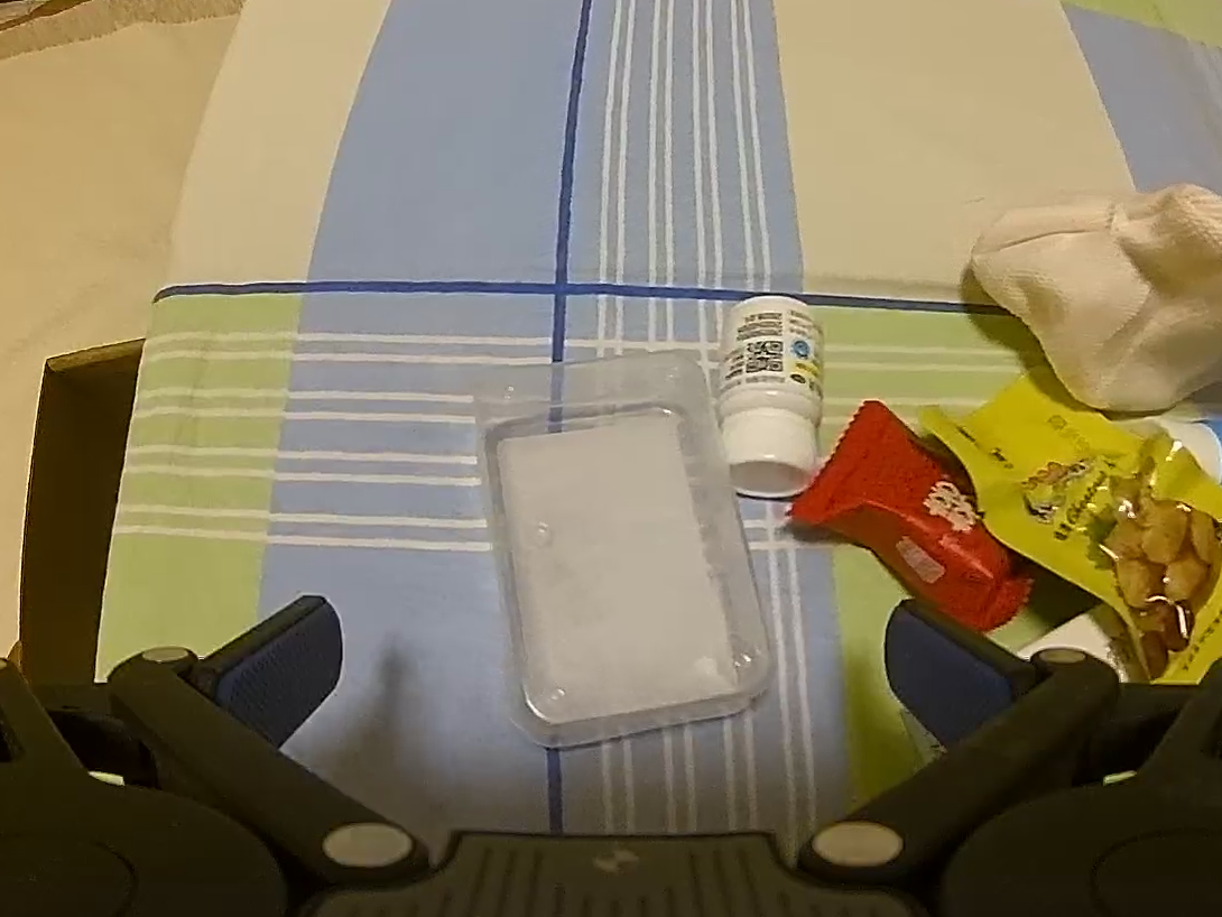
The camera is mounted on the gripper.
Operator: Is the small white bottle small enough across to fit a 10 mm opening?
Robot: no
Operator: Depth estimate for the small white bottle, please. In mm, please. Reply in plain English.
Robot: Roughly 204 mm.
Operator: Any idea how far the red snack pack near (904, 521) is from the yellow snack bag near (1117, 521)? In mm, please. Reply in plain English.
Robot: Around 61 mm.
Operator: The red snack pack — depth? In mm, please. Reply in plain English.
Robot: 190 mm from the camera.
